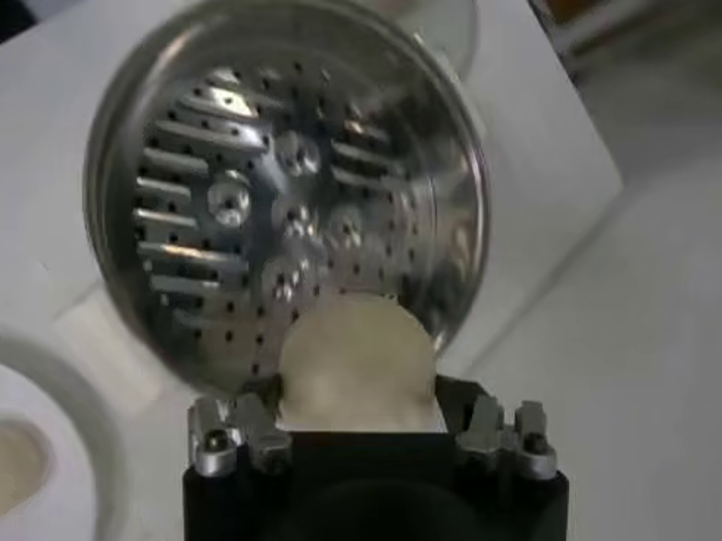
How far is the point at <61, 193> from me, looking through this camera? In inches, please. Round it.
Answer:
17 inches
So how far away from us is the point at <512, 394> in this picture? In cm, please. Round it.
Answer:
62 centimetres
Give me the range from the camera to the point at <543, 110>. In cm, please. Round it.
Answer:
69 centimetres
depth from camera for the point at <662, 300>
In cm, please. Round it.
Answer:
63 centimetres
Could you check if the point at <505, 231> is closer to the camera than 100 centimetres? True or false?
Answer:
True
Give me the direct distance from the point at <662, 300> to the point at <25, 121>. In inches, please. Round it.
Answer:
29 inches
